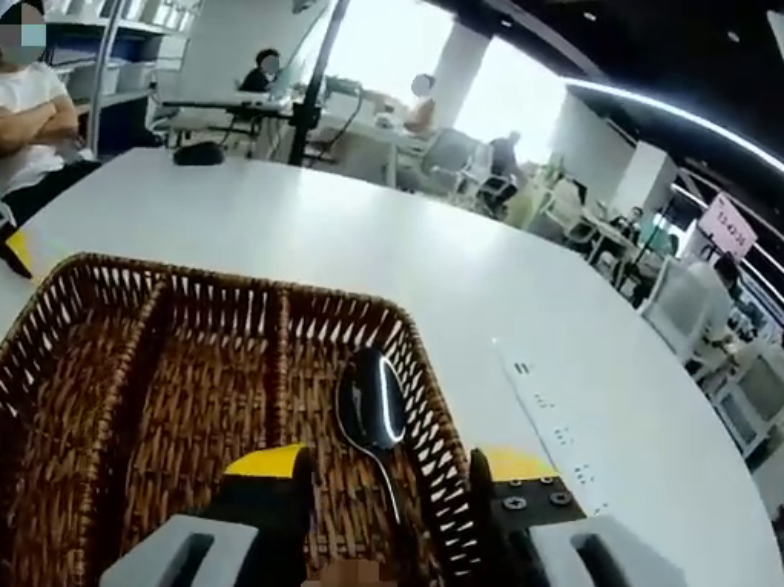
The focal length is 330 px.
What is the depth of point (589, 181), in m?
3.76
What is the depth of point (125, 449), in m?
0.11
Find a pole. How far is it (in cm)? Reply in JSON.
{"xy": [307, 121], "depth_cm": 68.6}
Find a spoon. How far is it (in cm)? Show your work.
Pixel: (368, 390)
Edges: (344, 436), (404, 436)
Size in pixels = 404 − 344 = 60 px
Real size ≈ 3.4 cm
Distance from the camera = focal length × real size / size in pixels = 330 × 3.4 / 60 = 18.7 cm
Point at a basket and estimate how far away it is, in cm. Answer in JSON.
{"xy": [140, 376], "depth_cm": 13.9}
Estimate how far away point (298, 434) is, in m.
0.17
